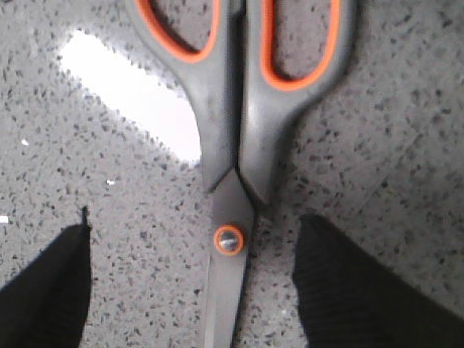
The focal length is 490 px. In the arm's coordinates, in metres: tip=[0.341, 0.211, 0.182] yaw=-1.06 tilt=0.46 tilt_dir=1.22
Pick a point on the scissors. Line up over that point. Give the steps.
Scissors: at (246, 105)
Going straight down, the gripper lands at: (246, 211)
Offset right in the image ≈ 0.002 m
Offset up in the image ≈ 0.036 m
Image right, in the arm's axes = (cos(yaw), sin(yaw)) = (cos(-1.06), sin(-1.06)) = (0.489, -0.872)
Image up, in the arm's axes = (-sin(yaw), cos(yaw)) = (0.872, 0.489)
Move = offset right · image right + offset up · image up = 0.002 · (0.489, -0.872) + 0.036 · (0.872, 0.489) = (0.032, 0.016) m
Target = tip + move = (0.341, 0.211) + (0.032, 0.016) = (0.373, 0.227) m
Distance to move = √(0.032² + 0.016²) = 0.036 m
Lined up before moving (within 0.02 m)? 0.036 ≥ 0.02, so no
